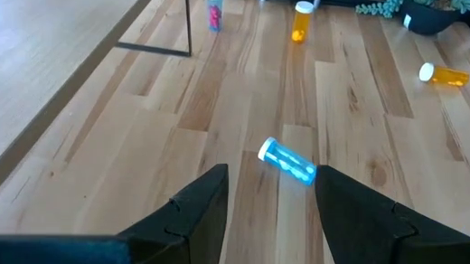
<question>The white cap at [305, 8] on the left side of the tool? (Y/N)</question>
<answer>N</answer>
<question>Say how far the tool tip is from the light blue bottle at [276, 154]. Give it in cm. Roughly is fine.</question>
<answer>20 cm</answer>
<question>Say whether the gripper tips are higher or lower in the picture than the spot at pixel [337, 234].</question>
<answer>higher</answer>
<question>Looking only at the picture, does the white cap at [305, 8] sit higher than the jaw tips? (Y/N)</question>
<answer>Y</answer>
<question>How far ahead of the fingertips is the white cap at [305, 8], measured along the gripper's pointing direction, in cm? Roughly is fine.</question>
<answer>39 cm</answer>
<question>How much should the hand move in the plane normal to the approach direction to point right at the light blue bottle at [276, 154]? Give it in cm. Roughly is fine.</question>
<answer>2 cm to the right / 8 cm down</answer>
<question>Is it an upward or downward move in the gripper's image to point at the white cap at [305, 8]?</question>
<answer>up</answer>
